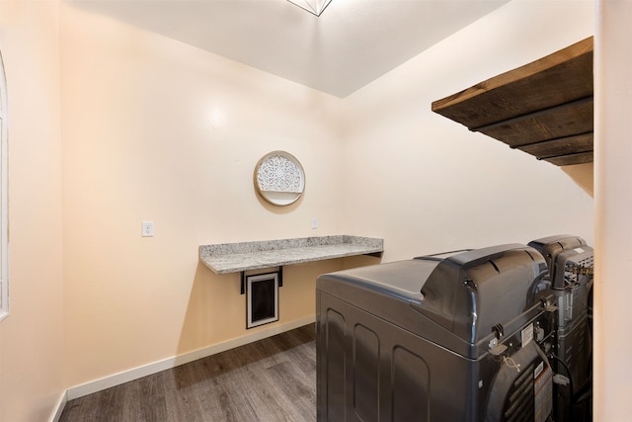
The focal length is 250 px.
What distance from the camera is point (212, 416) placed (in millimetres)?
1510

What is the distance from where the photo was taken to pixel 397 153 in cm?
239

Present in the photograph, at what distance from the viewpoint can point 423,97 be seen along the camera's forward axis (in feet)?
7.10

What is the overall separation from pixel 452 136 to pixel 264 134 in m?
1.64

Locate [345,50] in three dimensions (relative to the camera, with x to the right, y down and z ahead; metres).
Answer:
(0.25, -1.37, 2.17)

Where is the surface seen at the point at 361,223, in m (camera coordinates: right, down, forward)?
(0.50, 0.14, 2.77)

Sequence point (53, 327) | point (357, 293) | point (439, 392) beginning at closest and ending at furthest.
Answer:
point (439, 392) < point (357, 293) < point (53, 327)

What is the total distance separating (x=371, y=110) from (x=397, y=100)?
0.32 metres

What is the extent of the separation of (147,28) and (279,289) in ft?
7.97

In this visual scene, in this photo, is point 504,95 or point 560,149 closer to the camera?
point 504,95

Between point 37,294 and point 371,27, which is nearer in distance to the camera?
point 37,294

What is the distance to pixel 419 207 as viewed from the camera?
221 cm

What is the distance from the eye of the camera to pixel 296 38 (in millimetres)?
2021

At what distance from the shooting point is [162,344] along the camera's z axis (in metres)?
1.96

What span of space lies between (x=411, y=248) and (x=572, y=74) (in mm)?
1863

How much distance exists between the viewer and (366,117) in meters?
2.71

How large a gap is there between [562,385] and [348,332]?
737 mm

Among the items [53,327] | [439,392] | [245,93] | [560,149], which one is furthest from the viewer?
[245,93]

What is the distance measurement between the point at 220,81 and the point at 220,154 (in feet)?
2.12

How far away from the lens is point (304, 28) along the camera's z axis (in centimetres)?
192

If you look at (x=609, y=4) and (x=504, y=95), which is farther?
(x=504, y=95)

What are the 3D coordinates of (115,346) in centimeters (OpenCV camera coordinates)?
(-143, 96, 180)

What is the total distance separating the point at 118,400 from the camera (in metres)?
1.65
